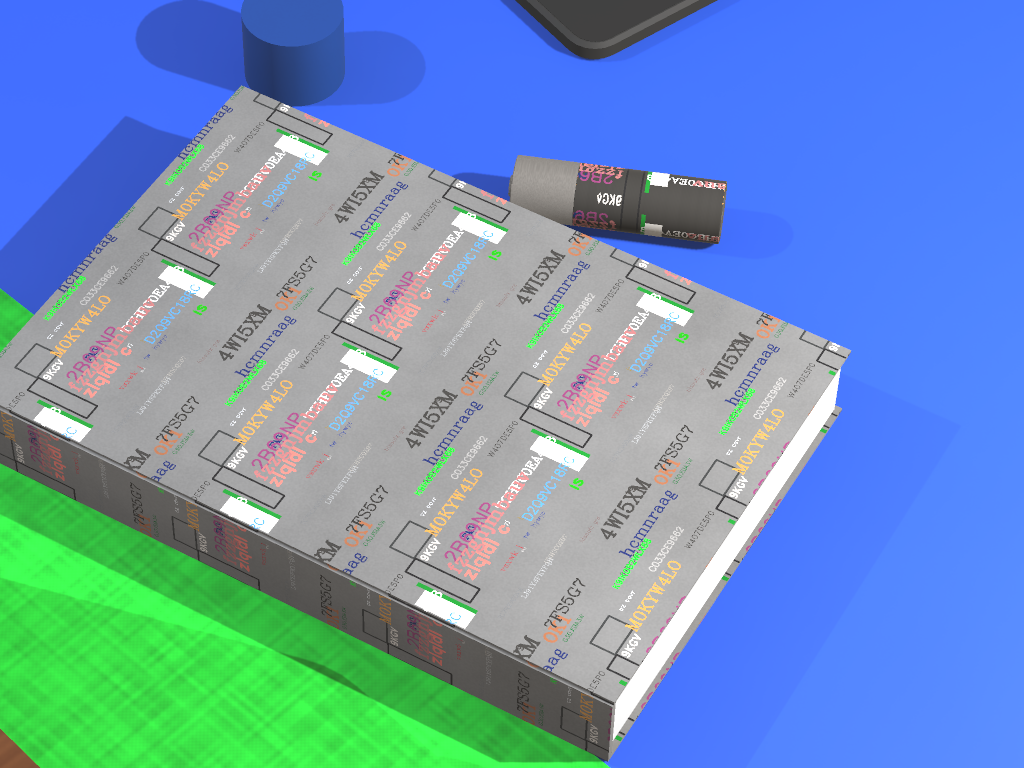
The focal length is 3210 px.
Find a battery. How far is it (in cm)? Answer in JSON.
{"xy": [620, 198], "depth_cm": 105.1}
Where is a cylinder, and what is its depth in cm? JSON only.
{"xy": [294, 49], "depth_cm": 108.0}
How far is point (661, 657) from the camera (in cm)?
94.5
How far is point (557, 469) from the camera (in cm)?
96.2
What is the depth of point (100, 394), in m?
0.977
